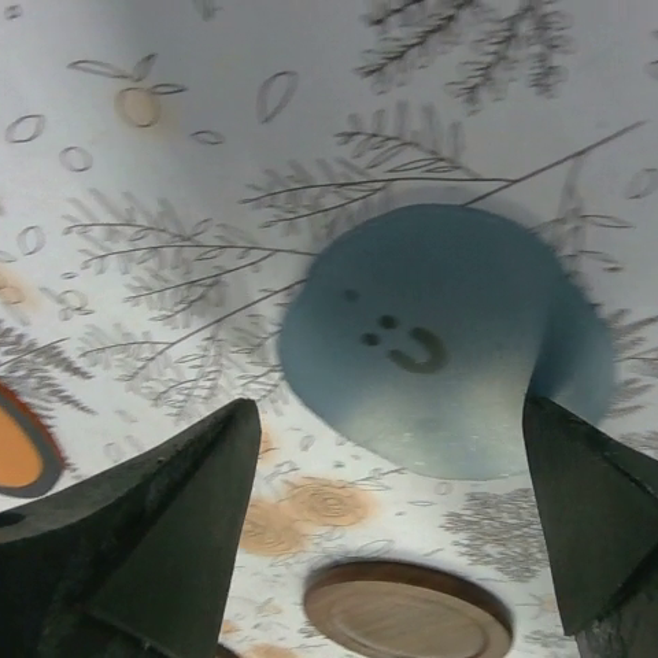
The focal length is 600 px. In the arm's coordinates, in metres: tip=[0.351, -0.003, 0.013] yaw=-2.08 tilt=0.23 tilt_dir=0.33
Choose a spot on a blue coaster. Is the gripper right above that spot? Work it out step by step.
Blue coaster: pixel (442, 325)
Going straight down, the gripper lands at: (397, 381)
Gap right in the image ≈ 0.011 m
Gap up in the image ≈ 0.021 m
Image right, in the arm's axes = (cos(yaw), sin(yaw)) = (cos(-2.08), sin(-2.08)) = (-0.487, -0.873)
Image up, in the arm's axes = (-sin(yaw), cos(yaw)) = (0.873, -0.487)
Move = gap right × image right + gap up × image up = 0.011 × (-0.487, -0.873) + 0.021 × (0.873, -0.487) = (0.013, -0.020) m
Target = tip + move = (0.351, -0.003) + (0.013, -0.020) = (0.364, -0.023) m
Distance to move = √(0.013² + (-0.020)²) = 0.024 m
Lined up (within 0.02 m)? 0.024 ≥ 0.02, so no
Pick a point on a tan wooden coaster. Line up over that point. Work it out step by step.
Tan wooden coaster: pixel (390, 609)
Going straight down, the gripper lands at: (397, 381)
Gap right in the image ≈ -0.003 m
Gap up in the image ≈ -0.130 m
Image right, in the arm's axes = (cos(yaw), sin(yaw)) = (cos(-2.08), sin(-2.08)) = (-0.487, -0.873)
Image up, in the arm's axes = (-sin(yaw), cos(yaw)) = (0.873, -0.487)
Move = gap right × image right + gap up × image up = -0.003 × (-0.487, -0.873) + (-0.130) × (0.873, -0.487) = (-0.112, 0.066) m
Target = tip + move = (0.351, -0.003) + (-0.112, 0.066) = (0.239, 0.063) m
Distance to move = √((-0.112)² + 0.066²) = 0.130 m
Lined up to begin with (within 0.02 m)? 0.130 ≥ 0.02, so no
